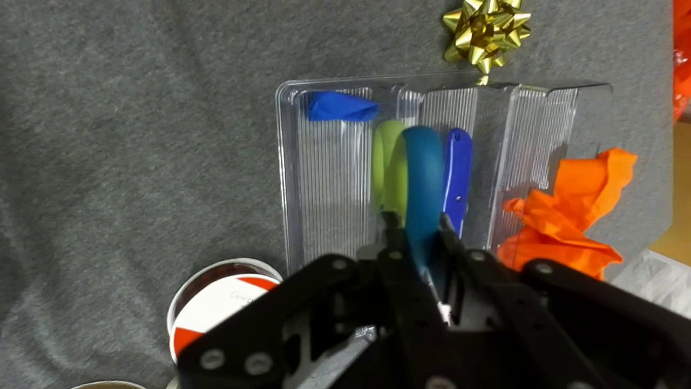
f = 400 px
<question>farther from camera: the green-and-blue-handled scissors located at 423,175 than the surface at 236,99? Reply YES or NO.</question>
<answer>NO</answer>
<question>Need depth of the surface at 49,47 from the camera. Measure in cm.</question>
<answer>22.1 cm</answer>
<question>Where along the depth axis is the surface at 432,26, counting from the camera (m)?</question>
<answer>0.334 m</answer>
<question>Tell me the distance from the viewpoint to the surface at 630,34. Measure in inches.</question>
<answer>18.3 in</answer>
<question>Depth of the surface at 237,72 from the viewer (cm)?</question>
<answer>27.3 cm</answer>
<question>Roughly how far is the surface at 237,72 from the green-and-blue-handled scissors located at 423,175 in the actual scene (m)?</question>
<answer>0.181 m</answer>
